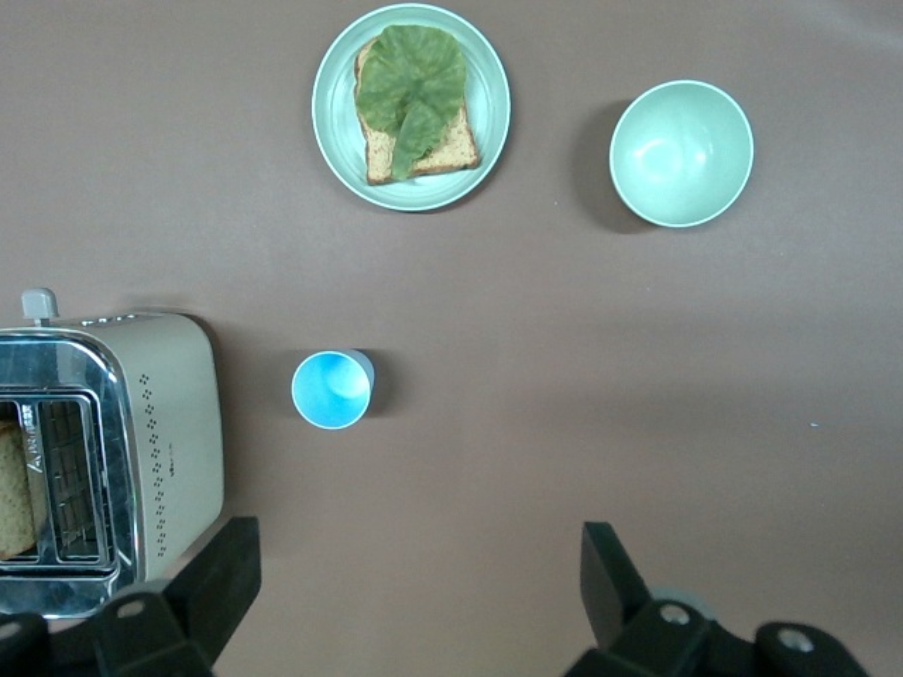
left or right from the gripper to the toaster - left
the toaster depth along approach from the gripper tips - 0.27 m
